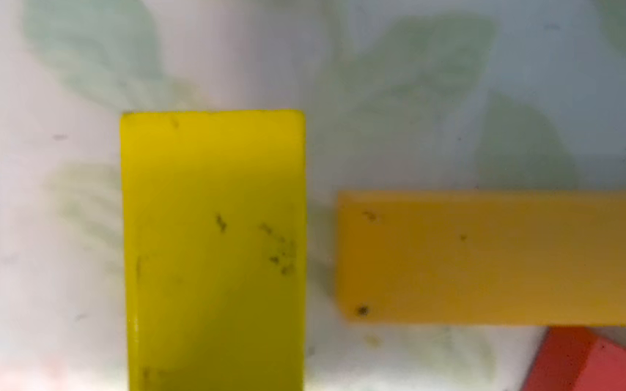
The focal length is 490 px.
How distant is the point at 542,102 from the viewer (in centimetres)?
14.3

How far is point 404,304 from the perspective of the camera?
12.8 cm

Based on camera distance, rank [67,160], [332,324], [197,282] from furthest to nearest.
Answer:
[332,324] > [67,160] > [197,282]

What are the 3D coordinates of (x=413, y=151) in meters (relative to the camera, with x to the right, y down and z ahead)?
(0.024, -0.011, 0.138)

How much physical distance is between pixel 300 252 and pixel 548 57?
9.3 centimetres

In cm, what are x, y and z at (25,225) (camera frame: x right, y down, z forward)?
(-7.6, 0.8, 11.9)

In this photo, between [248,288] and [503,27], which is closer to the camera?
[248,288]

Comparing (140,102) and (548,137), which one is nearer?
(140,102)

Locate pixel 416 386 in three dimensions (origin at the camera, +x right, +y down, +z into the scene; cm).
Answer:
(2.5, 4.7, 14.7)

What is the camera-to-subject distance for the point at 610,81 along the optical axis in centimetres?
14.6

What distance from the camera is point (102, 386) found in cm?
12.9

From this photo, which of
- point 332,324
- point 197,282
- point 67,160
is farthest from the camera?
point 332,324

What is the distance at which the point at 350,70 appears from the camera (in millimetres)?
131

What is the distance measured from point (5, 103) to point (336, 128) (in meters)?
0.087

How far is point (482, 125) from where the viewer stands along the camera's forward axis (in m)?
0.140

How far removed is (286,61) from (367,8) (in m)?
0.024

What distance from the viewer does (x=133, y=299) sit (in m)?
0.079

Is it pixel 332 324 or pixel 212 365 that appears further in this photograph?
pixel 332 324

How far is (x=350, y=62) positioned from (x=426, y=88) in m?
0.021

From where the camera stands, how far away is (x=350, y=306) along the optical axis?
12.4 cm

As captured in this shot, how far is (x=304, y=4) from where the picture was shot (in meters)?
0.127

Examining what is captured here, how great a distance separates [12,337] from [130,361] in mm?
65

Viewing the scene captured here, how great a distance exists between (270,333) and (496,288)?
2.69 inches
